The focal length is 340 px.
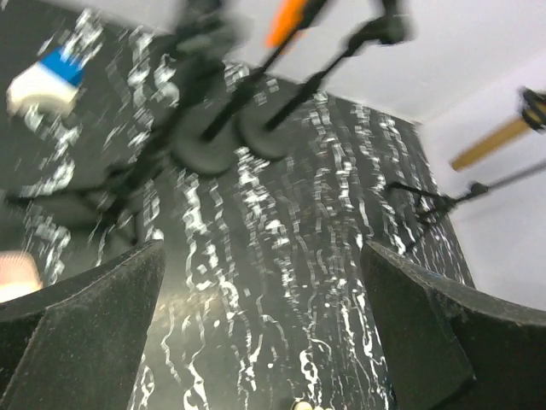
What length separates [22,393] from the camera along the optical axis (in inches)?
2.62

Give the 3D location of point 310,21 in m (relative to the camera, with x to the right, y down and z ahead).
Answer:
(0.043, -0.180, 0.320)

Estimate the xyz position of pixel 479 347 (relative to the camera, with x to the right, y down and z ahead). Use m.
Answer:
(0.044, 0.029, 0.068)

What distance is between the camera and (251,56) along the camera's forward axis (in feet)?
2.004

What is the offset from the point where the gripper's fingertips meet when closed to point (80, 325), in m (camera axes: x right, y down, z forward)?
(-0.044, 0.011, -0.067)

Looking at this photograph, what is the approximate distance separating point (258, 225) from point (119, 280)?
39.3 cm

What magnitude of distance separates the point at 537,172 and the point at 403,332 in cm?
84.9

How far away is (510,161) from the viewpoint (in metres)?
0.779

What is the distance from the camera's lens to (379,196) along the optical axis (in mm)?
707

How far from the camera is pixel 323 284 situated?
0.524 m

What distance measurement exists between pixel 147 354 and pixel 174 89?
367 millimetres

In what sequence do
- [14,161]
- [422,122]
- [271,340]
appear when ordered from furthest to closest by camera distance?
[422,122] → [271,340] → [14,161]

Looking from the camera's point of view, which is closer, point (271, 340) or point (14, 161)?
point (14, 161)

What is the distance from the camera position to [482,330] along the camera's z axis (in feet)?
0.221

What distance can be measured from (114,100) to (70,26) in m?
0.119

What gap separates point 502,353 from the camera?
6.1 centimetres

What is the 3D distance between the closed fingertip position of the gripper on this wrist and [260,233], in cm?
34.3

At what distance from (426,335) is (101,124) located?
433mm

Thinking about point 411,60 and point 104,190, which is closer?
point 104,190

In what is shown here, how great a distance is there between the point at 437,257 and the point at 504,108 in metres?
0.404

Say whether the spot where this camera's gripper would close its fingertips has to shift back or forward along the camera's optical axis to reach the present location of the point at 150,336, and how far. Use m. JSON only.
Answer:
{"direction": "forward", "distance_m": 0.207}

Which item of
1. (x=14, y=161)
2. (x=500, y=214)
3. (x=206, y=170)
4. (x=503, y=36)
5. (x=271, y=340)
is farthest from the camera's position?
(x=500, y=214)

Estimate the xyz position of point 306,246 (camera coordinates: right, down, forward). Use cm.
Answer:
(6.4, 6.1, 53.4)

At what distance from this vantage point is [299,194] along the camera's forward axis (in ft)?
1.875

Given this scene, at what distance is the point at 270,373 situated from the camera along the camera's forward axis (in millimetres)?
417

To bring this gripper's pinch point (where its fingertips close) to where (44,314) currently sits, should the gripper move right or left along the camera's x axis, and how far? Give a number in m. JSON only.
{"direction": "left", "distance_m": 0.045}

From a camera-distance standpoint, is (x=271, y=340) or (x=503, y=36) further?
(x=503, y=36)
